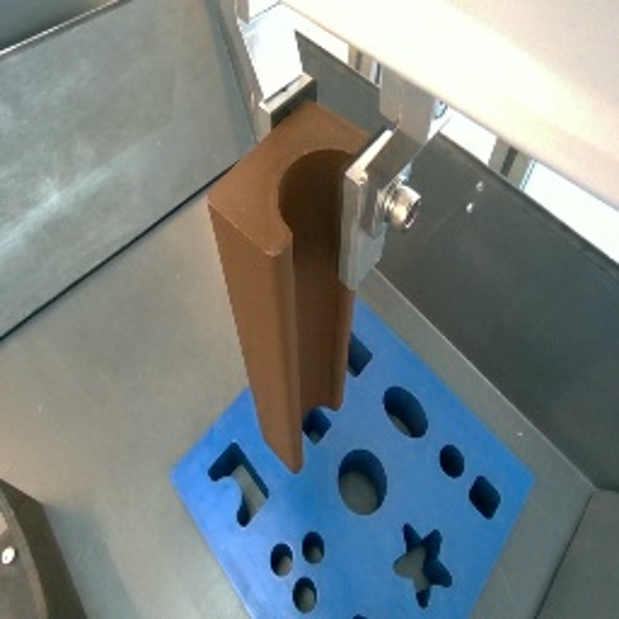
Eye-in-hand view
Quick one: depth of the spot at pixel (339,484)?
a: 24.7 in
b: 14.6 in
b
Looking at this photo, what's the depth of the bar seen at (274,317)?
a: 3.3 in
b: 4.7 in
b
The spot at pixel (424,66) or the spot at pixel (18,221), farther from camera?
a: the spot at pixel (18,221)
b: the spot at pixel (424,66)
a
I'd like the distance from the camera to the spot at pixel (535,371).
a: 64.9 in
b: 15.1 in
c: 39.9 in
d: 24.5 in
b
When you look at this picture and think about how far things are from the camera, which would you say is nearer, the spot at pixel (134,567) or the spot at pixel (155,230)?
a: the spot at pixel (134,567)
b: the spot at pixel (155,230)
a
